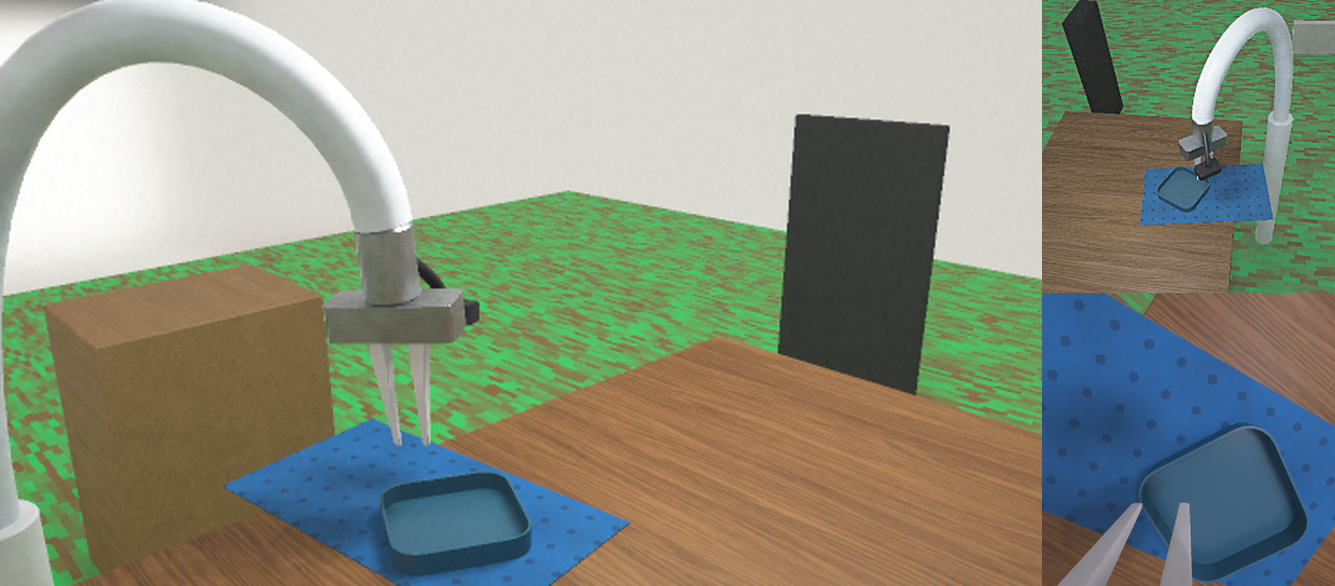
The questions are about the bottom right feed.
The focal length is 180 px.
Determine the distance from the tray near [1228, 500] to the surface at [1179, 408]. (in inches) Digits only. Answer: 4.4
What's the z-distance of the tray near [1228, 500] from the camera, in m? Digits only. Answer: 0.199
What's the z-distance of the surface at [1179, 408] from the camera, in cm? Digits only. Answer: 18.2
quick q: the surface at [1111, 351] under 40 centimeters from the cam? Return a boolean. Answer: True
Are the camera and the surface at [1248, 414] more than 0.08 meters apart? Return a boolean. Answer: True
